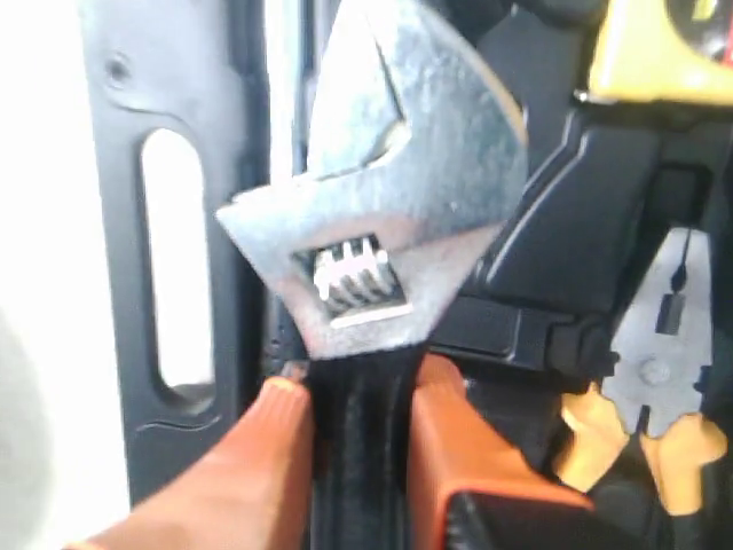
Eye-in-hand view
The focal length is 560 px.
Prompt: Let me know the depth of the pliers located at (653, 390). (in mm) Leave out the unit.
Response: 156

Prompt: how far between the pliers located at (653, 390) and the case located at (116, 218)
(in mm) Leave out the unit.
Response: 163

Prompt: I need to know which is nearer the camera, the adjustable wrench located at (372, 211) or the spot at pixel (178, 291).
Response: adjustable wrench located at (372, 211)

